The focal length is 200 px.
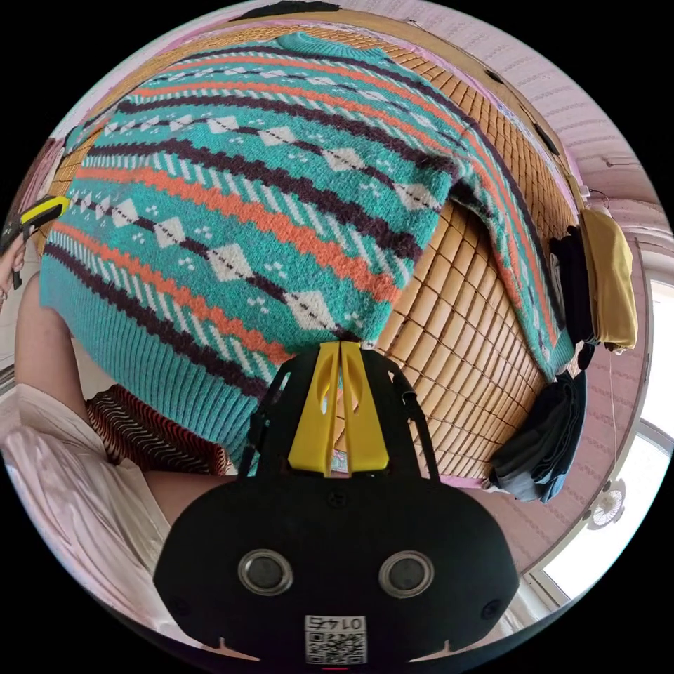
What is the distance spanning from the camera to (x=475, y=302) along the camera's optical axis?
8.32 inches

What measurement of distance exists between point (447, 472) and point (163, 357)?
0.424 m

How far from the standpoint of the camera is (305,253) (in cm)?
14.7

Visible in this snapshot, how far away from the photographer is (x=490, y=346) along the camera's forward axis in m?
0.230

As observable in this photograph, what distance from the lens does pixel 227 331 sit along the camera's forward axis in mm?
151

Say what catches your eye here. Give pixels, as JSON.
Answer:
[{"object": "folded mustard-yellow garment", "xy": [609, 281]}]

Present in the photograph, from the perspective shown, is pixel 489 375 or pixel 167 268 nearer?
pixel 167 268

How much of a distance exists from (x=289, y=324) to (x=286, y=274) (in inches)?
1.60

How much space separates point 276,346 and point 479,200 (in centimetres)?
25.6

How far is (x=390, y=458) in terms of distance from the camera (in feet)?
0.197

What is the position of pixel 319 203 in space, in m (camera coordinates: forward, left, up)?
(0.139, 0.016, 0.117)

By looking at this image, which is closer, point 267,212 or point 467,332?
point 267,212

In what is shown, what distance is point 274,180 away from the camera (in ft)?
0.424

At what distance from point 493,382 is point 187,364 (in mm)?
391

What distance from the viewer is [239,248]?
138 millimetres

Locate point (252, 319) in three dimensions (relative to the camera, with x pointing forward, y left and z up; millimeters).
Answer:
(152, 71, 20)

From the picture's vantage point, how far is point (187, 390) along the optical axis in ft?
0.503
